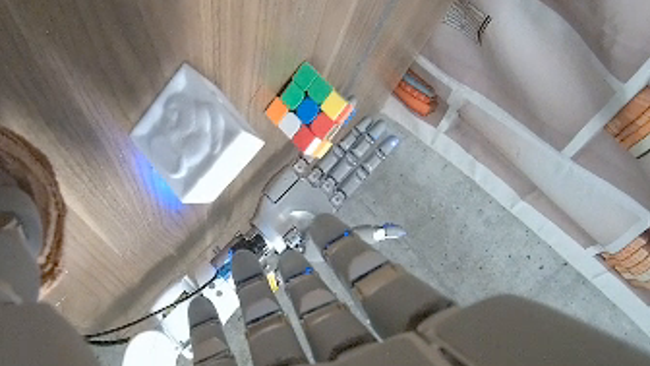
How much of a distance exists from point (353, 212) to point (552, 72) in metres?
0.41

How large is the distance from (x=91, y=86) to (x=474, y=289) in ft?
3.18

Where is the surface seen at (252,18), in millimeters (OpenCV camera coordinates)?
(-47, -91, 280)

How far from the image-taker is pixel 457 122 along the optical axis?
961mm

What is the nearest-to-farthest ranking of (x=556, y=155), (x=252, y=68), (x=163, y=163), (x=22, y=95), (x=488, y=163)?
(x=22, y=95) < (x=163, y=163) < (x=252, y=68) < (x=556, y=155) < (x=488, y=163)

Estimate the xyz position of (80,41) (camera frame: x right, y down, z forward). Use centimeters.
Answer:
(-10.1, -5.4, 17.0)

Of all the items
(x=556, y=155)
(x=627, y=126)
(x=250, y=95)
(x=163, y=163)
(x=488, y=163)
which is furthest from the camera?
(x=488, y=163)

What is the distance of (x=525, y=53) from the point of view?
0.79 meters

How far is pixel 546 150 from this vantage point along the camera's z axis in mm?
871

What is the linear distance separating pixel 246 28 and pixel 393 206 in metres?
0.79

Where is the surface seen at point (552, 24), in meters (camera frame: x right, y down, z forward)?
(0.297, -0.191, 0.735)

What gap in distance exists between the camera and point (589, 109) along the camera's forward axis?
0.78 metres

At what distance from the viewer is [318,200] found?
56.3cm

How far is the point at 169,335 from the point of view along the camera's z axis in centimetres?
47.6

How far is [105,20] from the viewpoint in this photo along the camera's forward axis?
175 millimetres

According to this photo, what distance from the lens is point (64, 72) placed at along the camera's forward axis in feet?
0.56

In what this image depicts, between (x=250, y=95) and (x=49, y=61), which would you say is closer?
(x=49, y=61)

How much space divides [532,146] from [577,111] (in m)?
0.10

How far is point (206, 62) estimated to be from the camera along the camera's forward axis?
0.27 metres

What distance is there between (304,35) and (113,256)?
240 mm

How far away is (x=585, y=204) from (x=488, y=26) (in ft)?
1.11

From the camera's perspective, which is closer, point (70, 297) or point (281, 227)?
point (70, 297)

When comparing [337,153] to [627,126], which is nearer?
[337,153]
